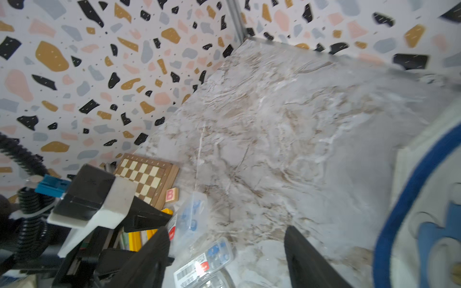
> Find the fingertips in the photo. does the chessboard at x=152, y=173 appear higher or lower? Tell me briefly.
In the photo, the chessboard at x=152, y=173 appears higher than the fingertips.
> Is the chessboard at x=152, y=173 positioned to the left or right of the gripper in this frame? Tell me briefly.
Looks like left.
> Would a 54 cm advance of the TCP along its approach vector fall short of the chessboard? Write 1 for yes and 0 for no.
0
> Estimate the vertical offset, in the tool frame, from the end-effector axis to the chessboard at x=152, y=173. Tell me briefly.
Move the gripper 18.8 cm down.
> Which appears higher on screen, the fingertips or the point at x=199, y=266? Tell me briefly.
The fingertips are higher in the photo.
